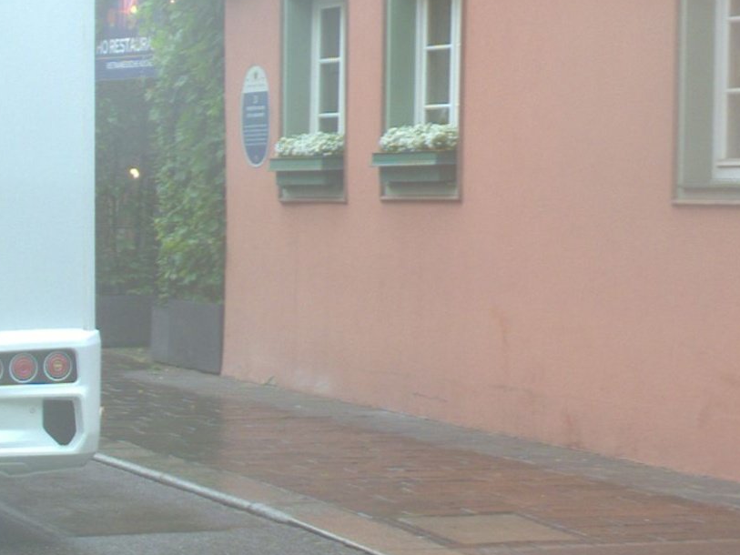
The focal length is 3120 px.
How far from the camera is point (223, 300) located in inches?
825

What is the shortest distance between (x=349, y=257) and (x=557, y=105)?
2.95m

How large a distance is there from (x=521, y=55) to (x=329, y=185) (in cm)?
262

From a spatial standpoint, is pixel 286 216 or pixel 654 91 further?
pixel 286 216

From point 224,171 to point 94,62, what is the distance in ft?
29.8

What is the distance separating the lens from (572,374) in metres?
15.8

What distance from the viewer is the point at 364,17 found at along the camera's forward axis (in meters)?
19.2

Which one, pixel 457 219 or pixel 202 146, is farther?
pixel 202 146

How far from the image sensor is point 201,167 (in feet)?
70.1

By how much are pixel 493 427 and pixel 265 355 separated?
11.9ft

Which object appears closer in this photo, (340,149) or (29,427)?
(29,427)

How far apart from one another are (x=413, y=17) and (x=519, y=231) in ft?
6.22

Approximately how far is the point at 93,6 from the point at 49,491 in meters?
1.78

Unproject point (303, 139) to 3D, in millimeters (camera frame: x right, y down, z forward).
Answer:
(-413, -851, 19384)

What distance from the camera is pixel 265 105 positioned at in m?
20.0

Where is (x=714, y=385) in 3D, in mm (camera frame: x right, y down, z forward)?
(1591, 493, 14446)

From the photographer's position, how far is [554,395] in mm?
15966

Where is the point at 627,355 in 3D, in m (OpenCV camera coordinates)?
(1.26, 0.38, 15.31)

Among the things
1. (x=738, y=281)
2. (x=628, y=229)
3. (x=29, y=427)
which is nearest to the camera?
(x=29, y=427)

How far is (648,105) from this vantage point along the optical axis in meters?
15.2

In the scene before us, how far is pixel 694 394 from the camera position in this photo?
580 inches

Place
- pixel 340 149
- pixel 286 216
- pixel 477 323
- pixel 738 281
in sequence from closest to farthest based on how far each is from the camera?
pixel 738 281
pixel 477 323
pixel 340 149
pixel 286 216

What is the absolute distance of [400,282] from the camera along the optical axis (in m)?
17.9
